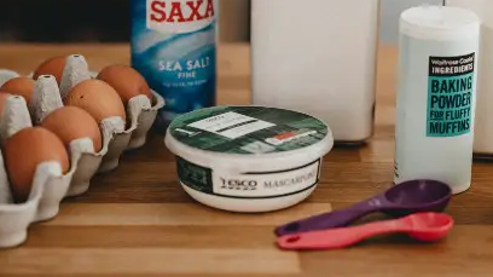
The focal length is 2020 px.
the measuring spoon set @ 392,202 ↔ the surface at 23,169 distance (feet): 0.8
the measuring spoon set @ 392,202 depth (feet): 4.2
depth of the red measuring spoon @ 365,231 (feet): 4.1
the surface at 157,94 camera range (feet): 4.6
